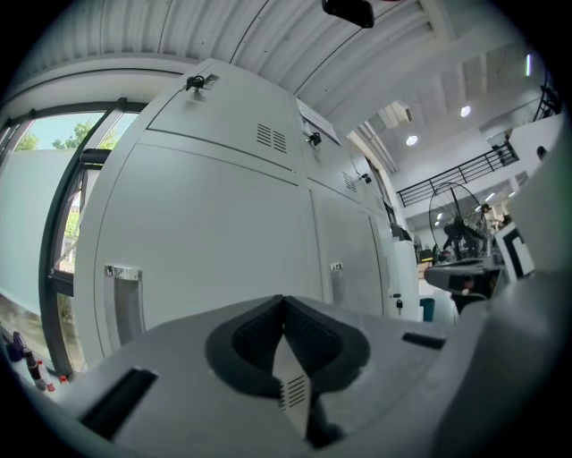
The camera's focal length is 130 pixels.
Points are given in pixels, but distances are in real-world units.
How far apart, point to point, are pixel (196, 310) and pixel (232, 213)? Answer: About 114 mm
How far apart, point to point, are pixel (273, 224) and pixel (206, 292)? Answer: About 117 mm
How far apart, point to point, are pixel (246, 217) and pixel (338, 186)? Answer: About 279 mm
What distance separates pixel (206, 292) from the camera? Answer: About 117 mm
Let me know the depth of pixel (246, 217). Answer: About 166 mm
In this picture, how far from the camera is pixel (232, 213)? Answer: About 157 mm
